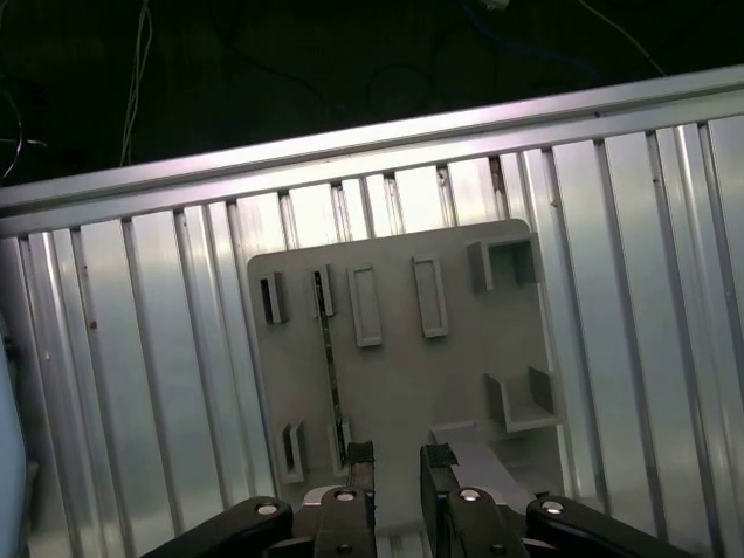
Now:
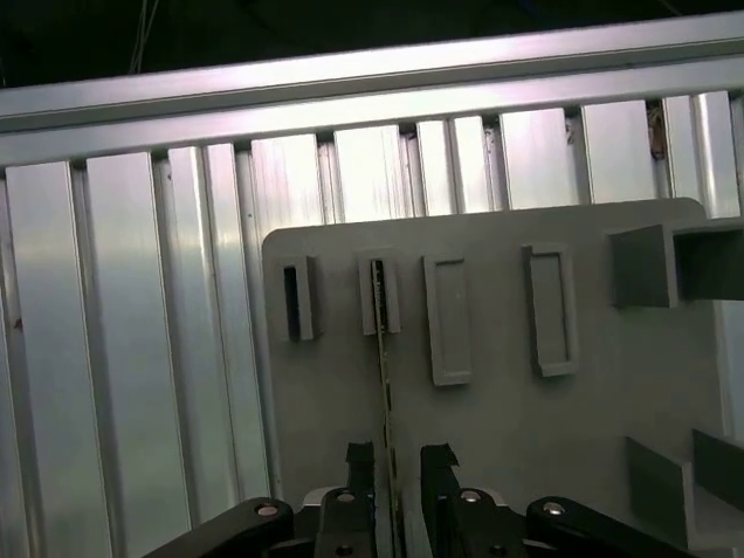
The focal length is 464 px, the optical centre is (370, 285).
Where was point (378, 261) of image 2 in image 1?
[317, 272]
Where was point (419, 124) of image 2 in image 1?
[343, 181]
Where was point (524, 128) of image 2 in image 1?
[410, 179]
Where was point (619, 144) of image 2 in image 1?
[472, 186]
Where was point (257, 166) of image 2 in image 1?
[241, 215]
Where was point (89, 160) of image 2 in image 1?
[133, 218]
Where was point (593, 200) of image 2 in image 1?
[458, 222]
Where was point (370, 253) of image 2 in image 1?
[313, 267]
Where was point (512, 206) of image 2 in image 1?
[406, 229]
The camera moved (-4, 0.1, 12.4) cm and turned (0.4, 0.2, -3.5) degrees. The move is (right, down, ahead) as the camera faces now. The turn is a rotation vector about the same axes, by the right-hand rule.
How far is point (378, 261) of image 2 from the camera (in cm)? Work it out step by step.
Same point in image 1: (317, 272)
Lens distortion: small
With the camera's turn undone = (317, 272) rotated by (-0.4, -0.2, 3.5) degrees = (316, 272)
Disparity in x = 316 - 378 = -62 px
Pixels from centre = 316 - 370 = -54 px
Depth = (focal length * move right - pixels from centre * move ahead) / disparity = (464 * (-4) - (-54) * 12.4) / (-62) = (-1856 - (-669.6)) / (-62) = -1186.4 / (-62) = 19.1 cm
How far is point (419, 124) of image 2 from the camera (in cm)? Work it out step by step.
Same point in image 1: (343, 181)
Lens distortion: small
With the camera's turn undone = (343, 181) rotated by (-0.4, -0.2, 3.5) degrees = (348, 183)
Disparity in x = 348 - 419 = -71 px
Pixels from centre = 348 - 370 = -22 px
Depth = (focal length * move right - pixels from centre * move ahead) / disparity = (464 * (-4) - (-22) * 12.4) / (-71) = (-1856 - (-272.8)) / (-71) = -1583.2 / (-71) = 22.3 cm
